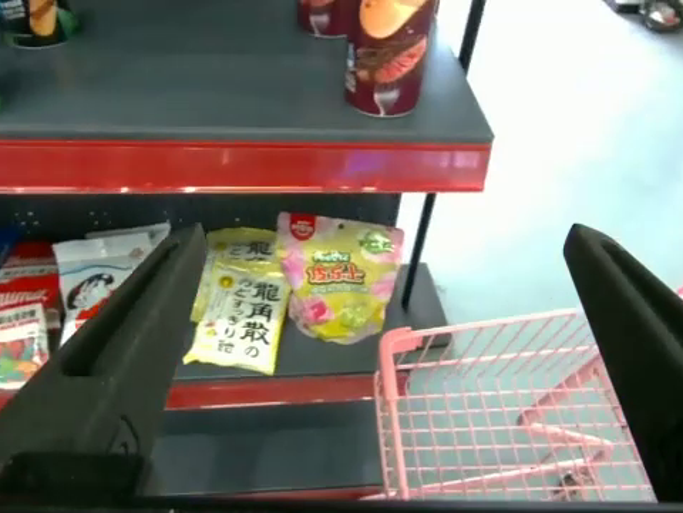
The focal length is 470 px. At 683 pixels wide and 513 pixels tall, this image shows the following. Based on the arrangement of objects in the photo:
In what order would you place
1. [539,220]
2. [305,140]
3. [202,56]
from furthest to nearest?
[539,220] > [202,56] > [305,140]

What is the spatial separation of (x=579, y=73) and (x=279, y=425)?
2395 millimetres

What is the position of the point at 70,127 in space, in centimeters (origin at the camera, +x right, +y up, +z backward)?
(-20.6, 9.8, -36.2)

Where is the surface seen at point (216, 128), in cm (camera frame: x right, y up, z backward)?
(-9.7, 10.0, -37.2)

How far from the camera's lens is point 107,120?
37.0cm

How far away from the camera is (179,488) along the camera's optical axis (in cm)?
94.9

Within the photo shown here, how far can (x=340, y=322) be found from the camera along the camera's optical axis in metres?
0.700

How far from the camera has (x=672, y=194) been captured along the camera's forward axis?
6.330ft

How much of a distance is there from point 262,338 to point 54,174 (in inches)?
15.86

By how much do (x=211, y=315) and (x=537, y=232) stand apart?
4.514 feet

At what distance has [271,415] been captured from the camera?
104.0 cm

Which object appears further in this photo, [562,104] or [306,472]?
[562,104]

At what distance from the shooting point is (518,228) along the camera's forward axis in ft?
5.693

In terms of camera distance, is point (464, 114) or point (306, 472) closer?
point (464, 114)

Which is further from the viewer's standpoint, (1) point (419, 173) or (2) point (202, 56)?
(2) point (202, 56)

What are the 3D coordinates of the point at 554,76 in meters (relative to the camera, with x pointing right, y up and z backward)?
(1.100, 0.927, -2.408)

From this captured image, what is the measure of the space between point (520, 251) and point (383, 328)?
107.6 cm

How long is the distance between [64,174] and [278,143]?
16.7 cm

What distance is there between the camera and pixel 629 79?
2.485 m

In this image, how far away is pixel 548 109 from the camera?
2240mm

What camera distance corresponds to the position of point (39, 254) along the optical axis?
79.7 cm

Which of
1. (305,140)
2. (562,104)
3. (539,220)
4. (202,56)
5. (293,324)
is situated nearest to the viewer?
(305,140)

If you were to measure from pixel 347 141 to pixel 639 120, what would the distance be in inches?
94.53
